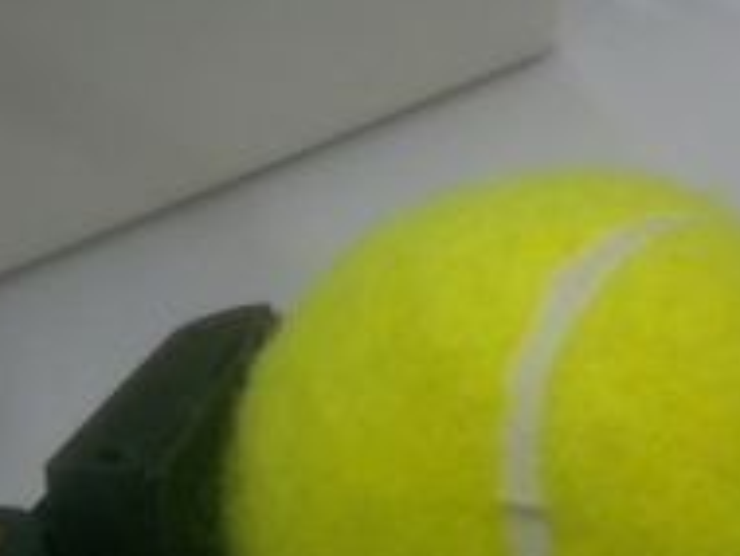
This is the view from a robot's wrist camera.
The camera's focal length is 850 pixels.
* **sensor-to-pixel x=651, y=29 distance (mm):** 336
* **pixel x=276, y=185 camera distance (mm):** 295
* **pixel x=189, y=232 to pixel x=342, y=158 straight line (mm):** 58
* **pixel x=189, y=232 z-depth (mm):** 284
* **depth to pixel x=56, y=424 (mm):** 238
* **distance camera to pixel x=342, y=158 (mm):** 301
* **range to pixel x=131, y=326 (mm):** 260
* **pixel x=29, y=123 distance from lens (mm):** 246
